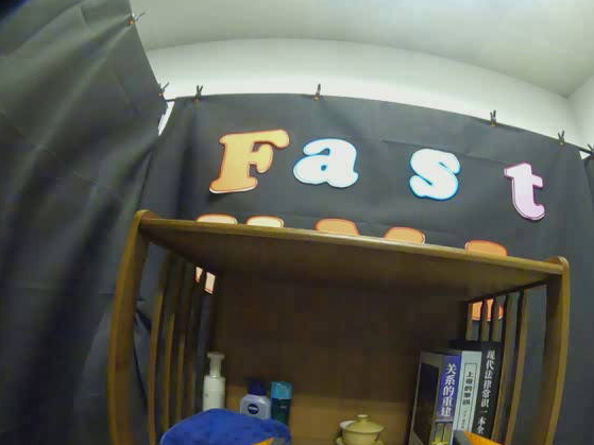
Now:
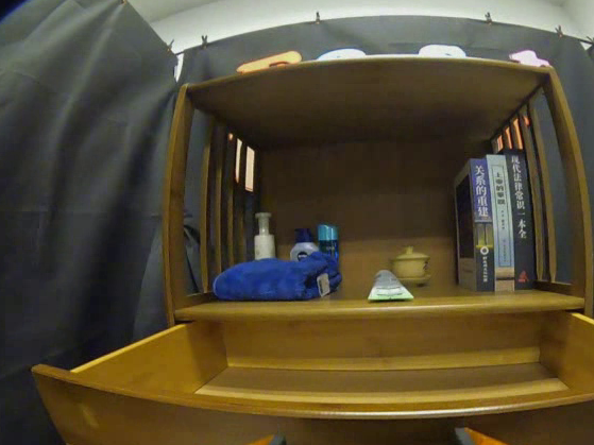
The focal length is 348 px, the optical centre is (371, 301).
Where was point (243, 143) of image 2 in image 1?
[203, 270]
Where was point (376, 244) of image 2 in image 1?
[329, 401]
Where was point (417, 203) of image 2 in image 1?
[376, 361]
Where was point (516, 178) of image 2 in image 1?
[487, 376]
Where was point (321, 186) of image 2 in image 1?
[279, 329]
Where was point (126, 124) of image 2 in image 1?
[95, 185]
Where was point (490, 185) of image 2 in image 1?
[459, 385]
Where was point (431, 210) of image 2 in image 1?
[392, 372]
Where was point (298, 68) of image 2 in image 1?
[274, 245]
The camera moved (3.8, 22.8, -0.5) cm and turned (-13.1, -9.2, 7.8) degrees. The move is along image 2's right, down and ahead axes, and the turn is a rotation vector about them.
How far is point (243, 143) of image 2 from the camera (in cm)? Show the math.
Same point in image 1: (203, 270)
Lens distortion: too large to triangulate
Depth: about 63.2 cm
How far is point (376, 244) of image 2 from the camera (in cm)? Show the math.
Same point in image 1: (329, 401)
Lens distortion: too large to triangulate
Depth: about 79.6 cm
